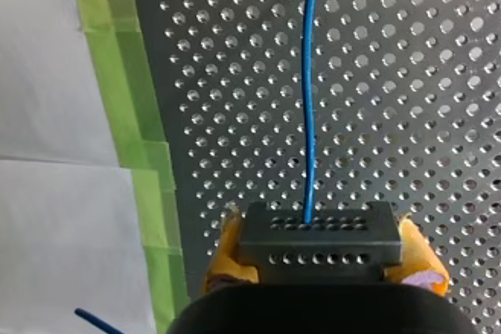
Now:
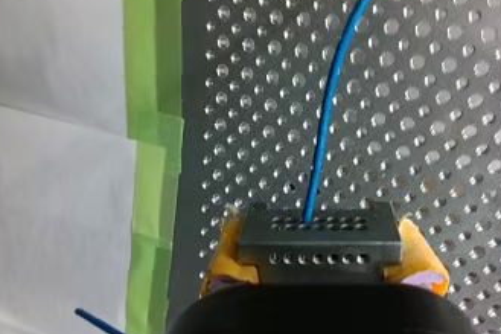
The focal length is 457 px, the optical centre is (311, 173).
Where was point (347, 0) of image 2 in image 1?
[290, 18]
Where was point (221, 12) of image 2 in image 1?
[181, 45]
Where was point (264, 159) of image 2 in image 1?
[246, 164]
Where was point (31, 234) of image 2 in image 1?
[51, 264]
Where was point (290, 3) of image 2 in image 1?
[240, 28]
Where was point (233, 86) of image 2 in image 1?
[205, 106]
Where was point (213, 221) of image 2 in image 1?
[214, 224]
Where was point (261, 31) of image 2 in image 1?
[220, 56]
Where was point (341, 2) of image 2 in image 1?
[285, 20]
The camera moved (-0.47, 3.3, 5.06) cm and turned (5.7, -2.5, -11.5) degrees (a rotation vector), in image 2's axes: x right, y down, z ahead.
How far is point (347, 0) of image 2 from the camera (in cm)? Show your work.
In image 1: (290, 18)
Lens distortion: small
Without the rotation = (290, 18) rotated by (-5.7, 2.5, 11.5) degrees = (336, 68)
Parallax in y = 68 - 0 = 68 px
Pixels from centre = 68 - 173 = -105 px
Depth = (focal length × move down - pixels from centre × move ahead) / parallax = (457 × 3.3 - (-105) × 5.06) / 68 = (1508.1 - (-531.3)) / 68 = 2039.4 / 68 = 30.0 cm
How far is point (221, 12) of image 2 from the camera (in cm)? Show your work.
In image 1: (181, 45)
Lens distortion: small
Without the rotation = (181, 45) rotated by (-5.7, 2.5, 11.5) degrees = (228, 73)
Parallax in y = 73 - 12 = 61 px
Pixels from centre = 73 - 173 = -100 px
Depth = (focal length × move down - pixels from centre × move ahead) / parallax = (457 × 3.3 - (-100) × 5.06) / 61 = (1508.1 - (-506)) / 61 = 2014.1 / 61 = 33.0 cm
